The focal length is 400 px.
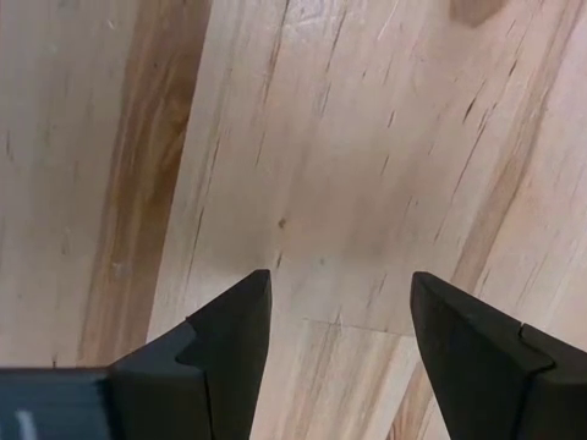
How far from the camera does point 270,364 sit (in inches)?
4.87

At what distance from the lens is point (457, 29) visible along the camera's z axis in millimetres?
102

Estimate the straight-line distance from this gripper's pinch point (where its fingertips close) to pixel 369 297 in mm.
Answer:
15

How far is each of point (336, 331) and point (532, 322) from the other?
6.9cm

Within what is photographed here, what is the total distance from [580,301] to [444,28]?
0.104 meters

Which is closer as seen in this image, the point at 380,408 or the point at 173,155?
the point at 173,155

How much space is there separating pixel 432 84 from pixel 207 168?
0.064 metres

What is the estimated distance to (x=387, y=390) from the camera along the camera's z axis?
5.20 inches

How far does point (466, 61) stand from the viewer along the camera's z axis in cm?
10.4

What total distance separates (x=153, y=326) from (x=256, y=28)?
0.085 m

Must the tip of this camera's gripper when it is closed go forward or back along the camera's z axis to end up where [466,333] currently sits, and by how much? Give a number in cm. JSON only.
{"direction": "back", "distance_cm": 3.3}

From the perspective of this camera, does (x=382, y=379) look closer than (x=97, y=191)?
No

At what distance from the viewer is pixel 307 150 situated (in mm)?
106

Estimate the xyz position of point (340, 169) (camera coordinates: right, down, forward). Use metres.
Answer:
(0.013, -0.014, 0.109)

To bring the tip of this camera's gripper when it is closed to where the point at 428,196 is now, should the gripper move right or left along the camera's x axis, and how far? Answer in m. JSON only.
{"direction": "right", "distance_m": 0.024}

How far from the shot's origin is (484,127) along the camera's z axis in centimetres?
11.0

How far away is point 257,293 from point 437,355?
1.71 inches

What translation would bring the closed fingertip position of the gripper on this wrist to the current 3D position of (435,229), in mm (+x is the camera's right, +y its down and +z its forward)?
(27, -17, 8)

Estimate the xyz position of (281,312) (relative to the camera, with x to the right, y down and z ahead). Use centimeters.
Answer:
(-0.3, 2.8, 11.9)

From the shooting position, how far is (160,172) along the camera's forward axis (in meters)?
0.103

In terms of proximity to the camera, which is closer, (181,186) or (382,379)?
(181,186)

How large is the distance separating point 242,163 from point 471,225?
0.071 m

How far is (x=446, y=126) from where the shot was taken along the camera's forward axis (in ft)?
0.357

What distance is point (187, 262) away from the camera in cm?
11.1

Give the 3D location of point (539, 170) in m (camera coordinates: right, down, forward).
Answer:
(0.075, -0.015, 0.116)
